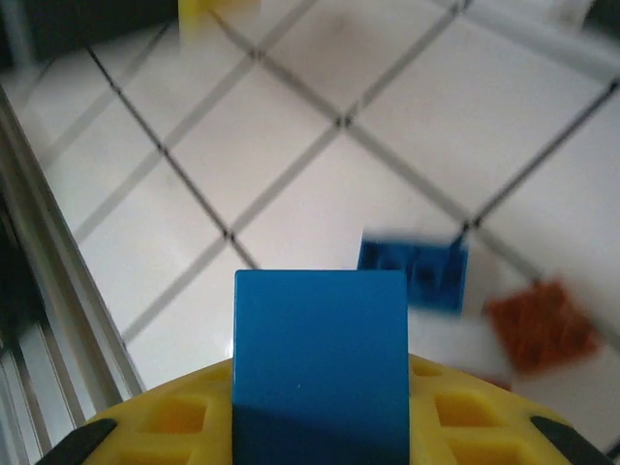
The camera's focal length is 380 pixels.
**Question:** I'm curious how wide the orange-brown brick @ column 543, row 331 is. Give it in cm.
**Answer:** It's about 3.1 cm across.

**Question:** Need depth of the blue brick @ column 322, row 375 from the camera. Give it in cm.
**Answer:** The camera is 6.4 cm from the blue brick @ column 322, row 375.

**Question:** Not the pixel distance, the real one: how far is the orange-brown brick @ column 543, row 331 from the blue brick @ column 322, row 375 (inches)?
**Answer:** Around 4.9 in, point to point.

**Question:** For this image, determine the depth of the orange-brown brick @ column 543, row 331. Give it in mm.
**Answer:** Looks like 149 mm.

